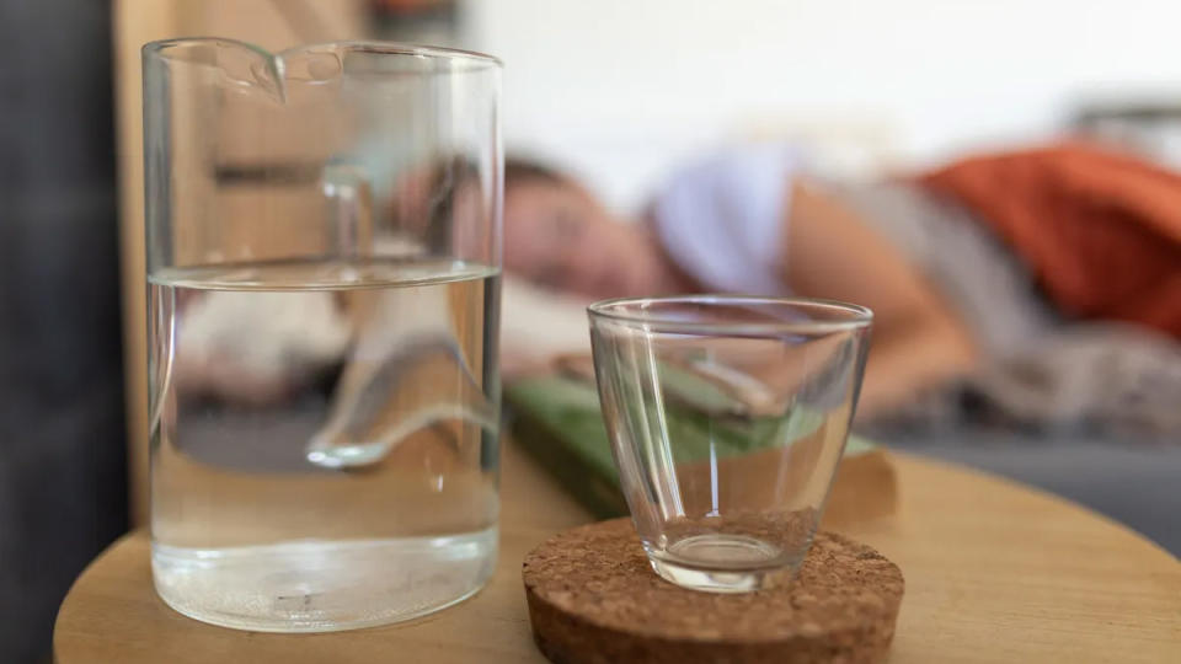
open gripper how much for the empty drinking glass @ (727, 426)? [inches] That'd be about 3 inches.
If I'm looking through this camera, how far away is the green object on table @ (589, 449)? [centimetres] 57 centimetres or so.
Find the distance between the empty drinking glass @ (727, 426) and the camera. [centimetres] That's 43 centimetres.
